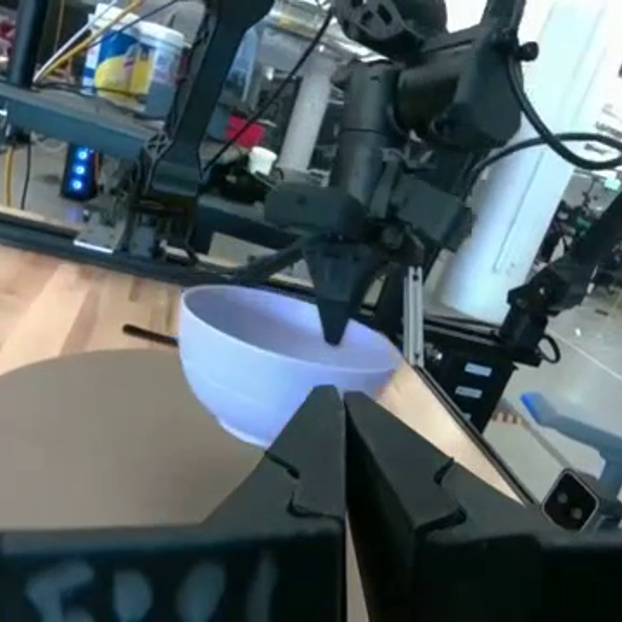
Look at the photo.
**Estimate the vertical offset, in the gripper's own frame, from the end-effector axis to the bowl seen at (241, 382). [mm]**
79mm down.

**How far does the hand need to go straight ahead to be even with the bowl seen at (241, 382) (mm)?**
~170mm.

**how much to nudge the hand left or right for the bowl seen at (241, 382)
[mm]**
41mm to the left.

